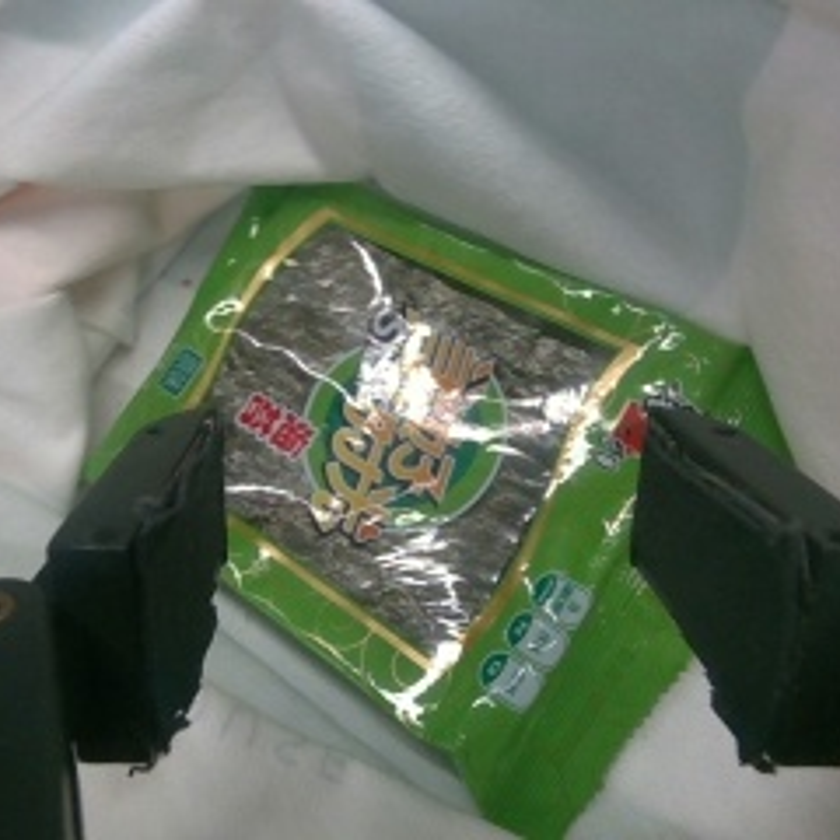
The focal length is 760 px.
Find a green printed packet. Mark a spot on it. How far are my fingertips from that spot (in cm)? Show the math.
Where the fingertips would meet: at (426, 463), depth ≈ 11.2 cm
Green printed packet: at (432, 379), depth ≈ 18.4 cm
Forward = object depth - fingertip depth = 18.4 - 11.2 = 7.2 cm
Right of the fingertips ≈ 0.7 cm
Down from the fingertips ≈ -1.6 cm
Distance = √(forward² + right² + down²) = √(7.2² + 0.7² + (-1.6)²) = 7.4 cm
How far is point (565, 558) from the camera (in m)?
0.16
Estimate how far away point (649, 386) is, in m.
0.17
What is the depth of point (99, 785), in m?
0.15
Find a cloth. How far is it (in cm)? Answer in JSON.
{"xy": [813, 166], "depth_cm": 13.3}
